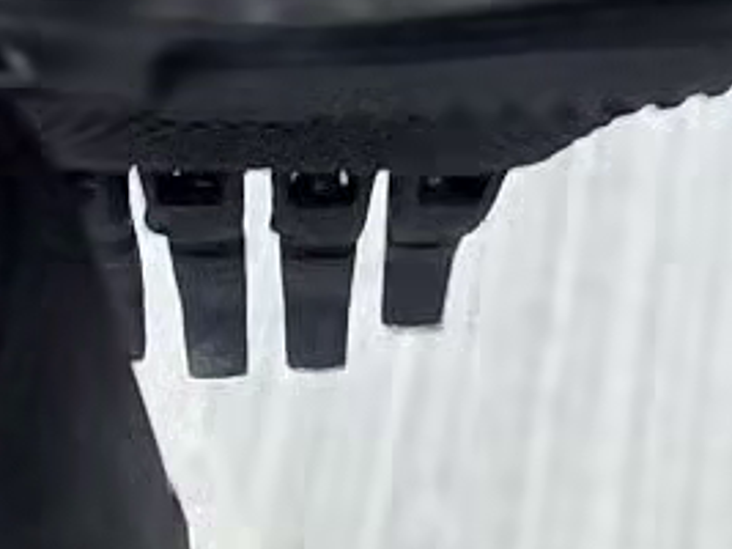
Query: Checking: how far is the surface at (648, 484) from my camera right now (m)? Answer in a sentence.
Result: Along the camera's viewing axis, the surface at (648, 484) is 0.615 m out.
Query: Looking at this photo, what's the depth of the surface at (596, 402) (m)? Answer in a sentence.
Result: From the lens, the surface at (596, 402) is about 0.635 m away.
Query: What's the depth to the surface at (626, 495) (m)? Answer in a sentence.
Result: As far as I can tell, the surface at (626, 495) is 0.616 m from the camera.
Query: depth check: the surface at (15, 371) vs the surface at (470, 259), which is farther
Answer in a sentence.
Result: As for the surface at (15, 371) and the surface at (470, 259), the farther away is the surface at (470, 259).
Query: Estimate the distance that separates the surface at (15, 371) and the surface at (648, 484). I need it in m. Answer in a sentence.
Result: The real-world distance between the surface at (15, 371) and the surface at (648, 484) is approximately 0.617 m.
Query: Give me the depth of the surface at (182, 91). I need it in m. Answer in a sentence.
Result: The z-distance from the camera to the surface at (182, 91) is 0.064 m.
